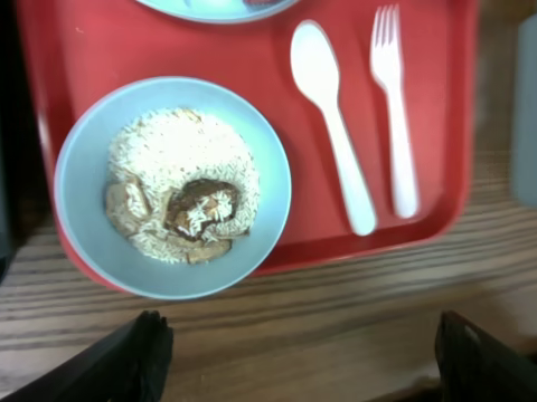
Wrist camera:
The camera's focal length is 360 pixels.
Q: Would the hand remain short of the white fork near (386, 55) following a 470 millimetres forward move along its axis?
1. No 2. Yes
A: 1
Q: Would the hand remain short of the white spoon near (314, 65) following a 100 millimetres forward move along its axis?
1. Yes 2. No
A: 1
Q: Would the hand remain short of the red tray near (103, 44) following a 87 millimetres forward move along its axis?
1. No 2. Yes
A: 2
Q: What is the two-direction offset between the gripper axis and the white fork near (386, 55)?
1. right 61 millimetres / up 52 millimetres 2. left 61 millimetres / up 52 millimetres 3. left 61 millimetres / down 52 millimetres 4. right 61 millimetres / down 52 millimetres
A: 1
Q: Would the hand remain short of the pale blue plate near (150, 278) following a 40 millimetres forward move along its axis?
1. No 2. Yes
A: 2
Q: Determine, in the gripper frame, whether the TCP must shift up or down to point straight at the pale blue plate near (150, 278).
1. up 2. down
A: 2
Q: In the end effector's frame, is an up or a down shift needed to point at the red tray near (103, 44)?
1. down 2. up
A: 2
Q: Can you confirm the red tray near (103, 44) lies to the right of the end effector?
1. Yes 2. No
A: 2
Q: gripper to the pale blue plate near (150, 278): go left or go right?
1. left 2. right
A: 1
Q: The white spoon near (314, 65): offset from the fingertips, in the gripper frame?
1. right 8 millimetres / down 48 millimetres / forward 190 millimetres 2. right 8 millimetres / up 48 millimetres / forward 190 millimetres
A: 2
